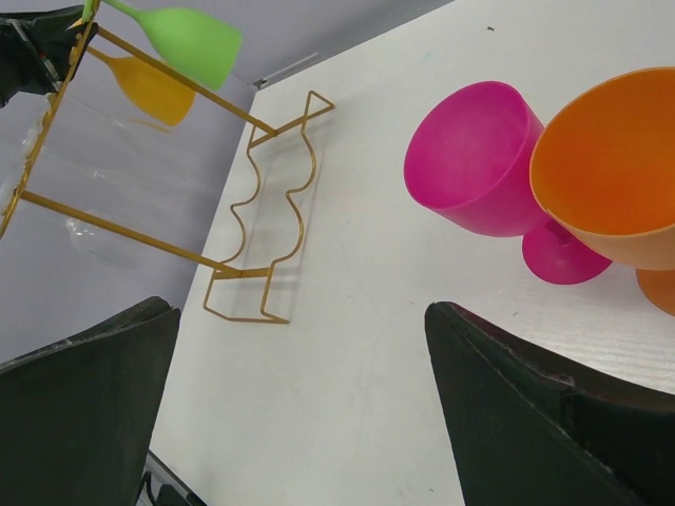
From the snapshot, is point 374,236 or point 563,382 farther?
point 374,236

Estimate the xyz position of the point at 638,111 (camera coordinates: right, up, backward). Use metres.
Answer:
(0.146, 0.069, -0.228)

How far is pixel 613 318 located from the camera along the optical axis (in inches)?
13.45

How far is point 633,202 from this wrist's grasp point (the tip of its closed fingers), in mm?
222

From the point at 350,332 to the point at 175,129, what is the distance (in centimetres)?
58.7

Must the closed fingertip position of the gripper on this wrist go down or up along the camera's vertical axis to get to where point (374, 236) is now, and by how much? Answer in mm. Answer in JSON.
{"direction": "up", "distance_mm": 37}

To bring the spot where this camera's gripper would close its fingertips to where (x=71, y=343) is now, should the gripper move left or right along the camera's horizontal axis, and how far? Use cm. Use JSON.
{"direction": "left", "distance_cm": 4.5}

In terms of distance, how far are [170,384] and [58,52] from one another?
1.747ft

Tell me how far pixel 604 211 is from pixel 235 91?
0.836 metres

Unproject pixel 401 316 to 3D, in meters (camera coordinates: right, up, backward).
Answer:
(0.065, -0.066, -0.475)

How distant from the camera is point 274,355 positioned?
1.955ft

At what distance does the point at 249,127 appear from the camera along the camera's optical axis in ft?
2.948

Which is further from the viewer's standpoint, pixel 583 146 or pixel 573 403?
pixel 583 146

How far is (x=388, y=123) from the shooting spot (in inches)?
23.51

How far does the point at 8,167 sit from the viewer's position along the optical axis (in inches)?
26.66

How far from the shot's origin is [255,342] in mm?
634

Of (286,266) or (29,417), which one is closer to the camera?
(29,417)

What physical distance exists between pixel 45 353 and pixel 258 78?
93.2 centimetres

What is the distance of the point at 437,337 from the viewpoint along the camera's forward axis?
0.140 m

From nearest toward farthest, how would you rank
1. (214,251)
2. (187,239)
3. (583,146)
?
(583,146) < (214,251) < (187,239)

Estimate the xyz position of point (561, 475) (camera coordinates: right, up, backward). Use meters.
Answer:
(0.035, -0.035, -0.074)

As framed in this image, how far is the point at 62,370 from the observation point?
8.0 cm

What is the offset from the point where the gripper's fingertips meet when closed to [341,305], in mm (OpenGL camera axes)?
(16, -44, -393)

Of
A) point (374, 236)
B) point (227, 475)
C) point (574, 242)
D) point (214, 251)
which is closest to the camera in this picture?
point (574, 242)

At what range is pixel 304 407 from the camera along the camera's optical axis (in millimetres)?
527

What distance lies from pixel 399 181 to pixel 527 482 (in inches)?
18.87
